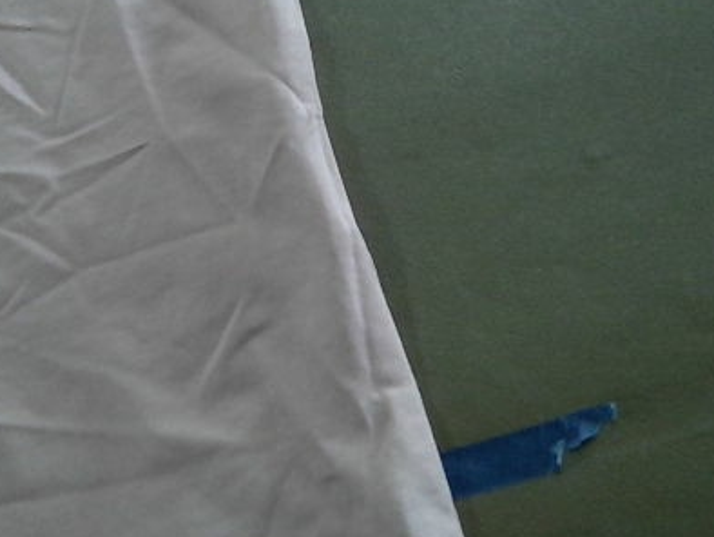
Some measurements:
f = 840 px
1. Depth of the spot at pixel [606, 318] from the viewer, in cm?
18.6
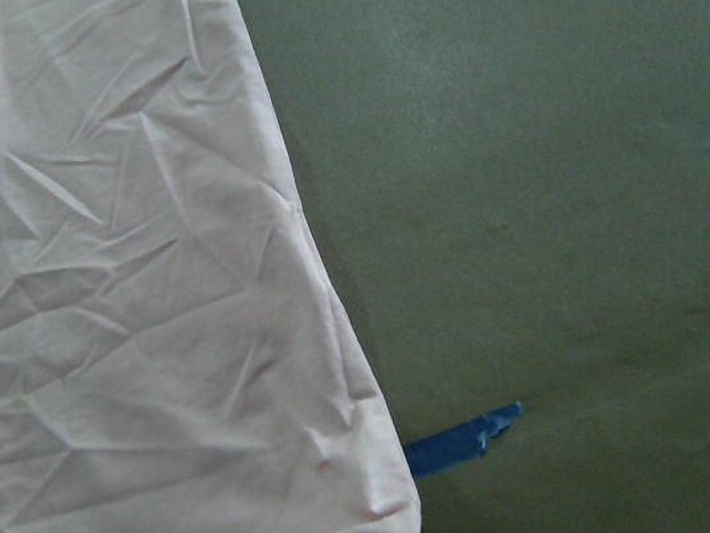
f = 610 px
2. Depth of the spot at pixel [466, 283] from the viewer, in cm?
19.6
